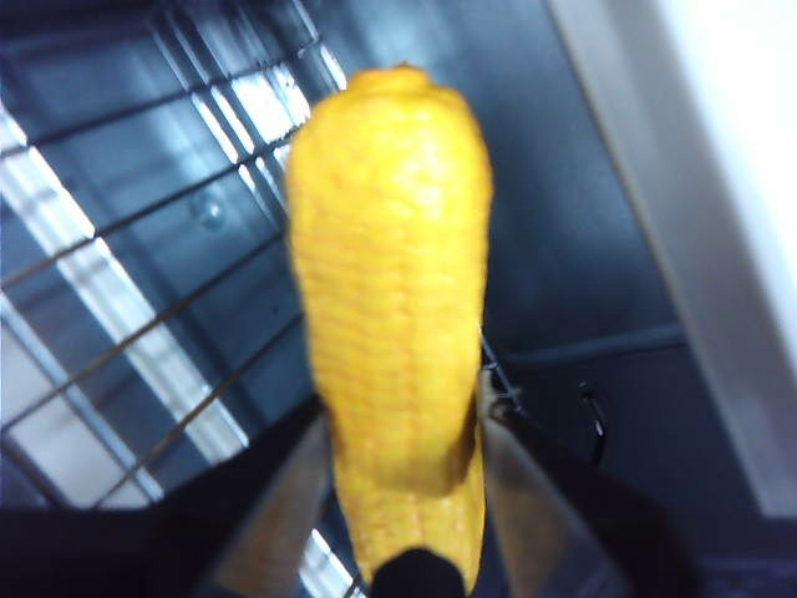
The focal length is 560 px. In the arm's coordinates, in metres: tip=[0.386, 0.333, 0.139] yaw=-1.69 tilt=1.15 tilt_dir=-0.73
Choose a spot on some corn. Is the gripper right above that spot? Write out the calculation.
Corn: at (392, 300)
Going straight down, the gripper lands at: (407, 405)
Gap right in the picture ≈ -0.036 m
Gap up in the picture ≈ 0.007 m
Picture right, in the arm's axes = (cos(yaw), sin(yaw)) = (cos(-1.69), sin(-1.69)) = (-0.119, -0.993)
Picture up, in the arm's axes = (-sin(yaw), cos(yaw)) = (0.993, -0.119)
Move = gap right × picture right + gap up × picture up = -0.036 × (-0.119, -0.993) + 0.007 × (0.993, -0.119) = (0.011, 0.035) m
New position = tip + move = (0.386, 0.333) + (0.011, 0.035) = (0.397, 0.368) m
Length of the move = √(0.011² + 0.035²) = 0.037 m
Lined up (within 0.02 m)? 0.037 ≥ 0.02, so no
